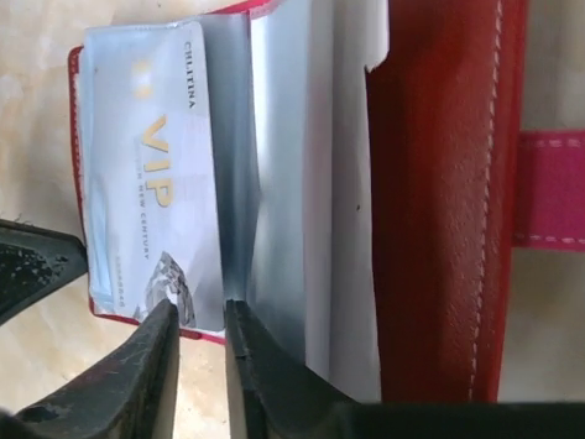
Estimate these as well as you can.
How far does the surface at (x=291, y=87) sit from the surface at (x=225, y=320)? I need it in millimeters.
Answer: Around 56 mm
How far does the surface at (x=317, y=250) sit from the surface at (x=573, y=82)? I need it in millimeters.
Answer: Around 62 mm
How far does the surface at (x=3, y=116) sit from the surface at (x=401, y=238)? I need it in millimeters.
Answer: Around 195 mm
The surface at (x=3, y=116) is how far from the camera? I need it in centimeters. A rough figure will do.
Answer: Around 23 cm
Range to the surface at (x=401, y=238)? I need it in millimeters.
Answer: Around 124 mm
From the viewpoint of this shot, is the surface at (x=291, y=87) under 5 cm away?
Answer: No
